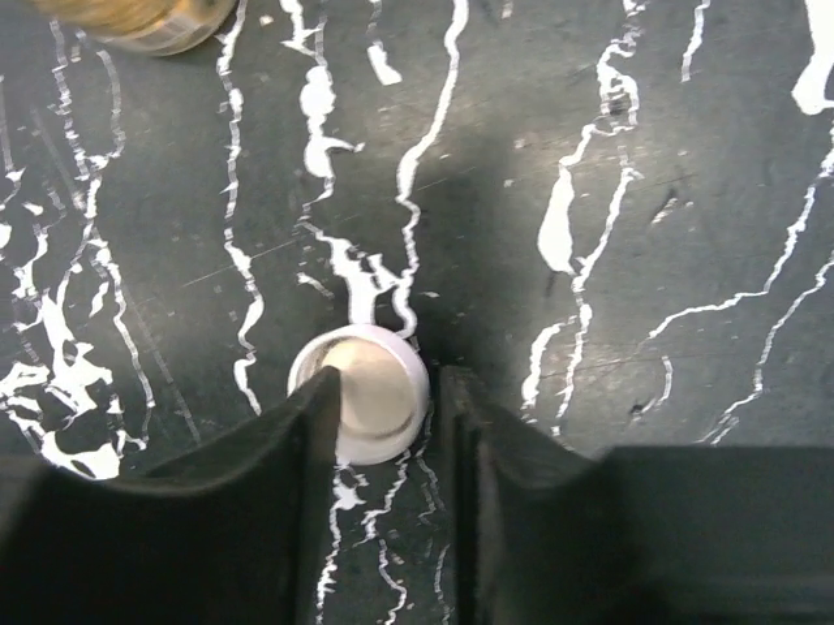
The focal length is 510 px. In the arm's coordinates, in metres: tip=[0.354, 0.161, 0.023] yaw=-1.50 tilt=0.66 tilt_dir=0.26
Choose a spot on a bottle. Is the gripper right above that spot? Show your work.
Bottle: pixel (149, 26)
Going straight down, the gripper lands at: (390, 375)
Error right in the picture ≈ -0.053 m
Error up in the picture ≈ 0.089 m
Picture right, in the arm's axes = (cos(yaw), sin(yaw)) = (cos(-1.50), sin(-1.50)) = (0.071, -0.997)
Picture up, in the arm's axes = (-sin(yaw), cos(yaw)) = (0.997, 0.071)
Move = error right · picture right + error up · picture up = -0.053 · (0.071, -0.997) + 0.089 · (0.997, 0.071) = (0.085, 0.059) m
Target = tip + move = (0.354, 0.161) + (0.085, 0.059) = (0.439, 0.220) m
Length of the move = √(0.085² + 0.059²) = 0.103 m
Lined up (within 0.02 m)? 0.103 ≥ 0.02, so no
